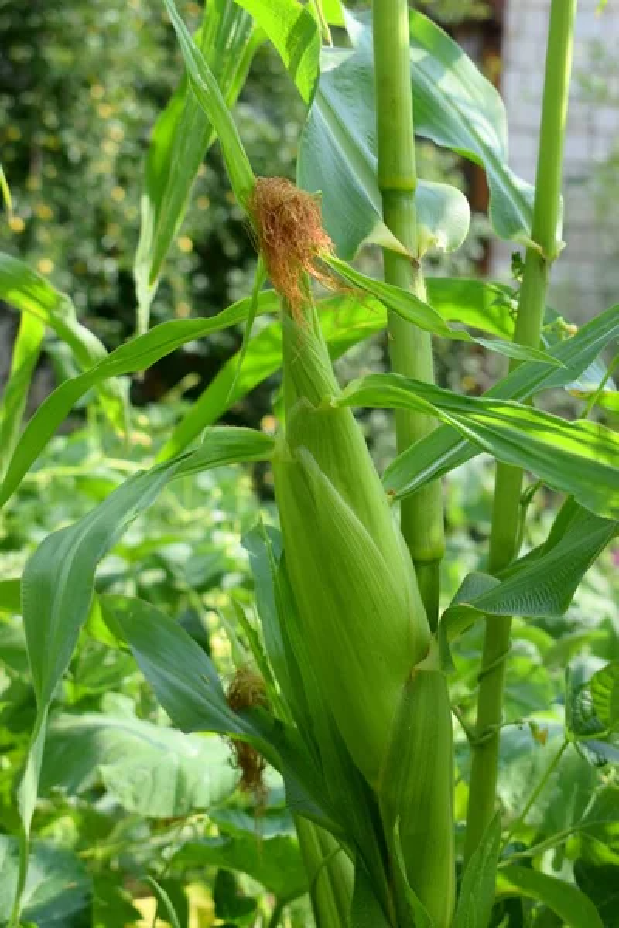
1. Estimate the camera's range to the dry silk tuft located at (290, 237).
88.9 cm
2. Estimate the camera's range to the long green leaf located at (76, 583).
84.9 cm
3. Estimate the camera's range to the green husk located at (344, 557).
87.3 cm
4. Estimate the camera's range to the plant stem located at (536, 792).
103.8 cm
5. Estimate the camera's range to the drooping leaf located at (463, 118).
112.6 cm
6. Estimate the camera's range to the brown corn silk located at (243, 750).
105.0 cm
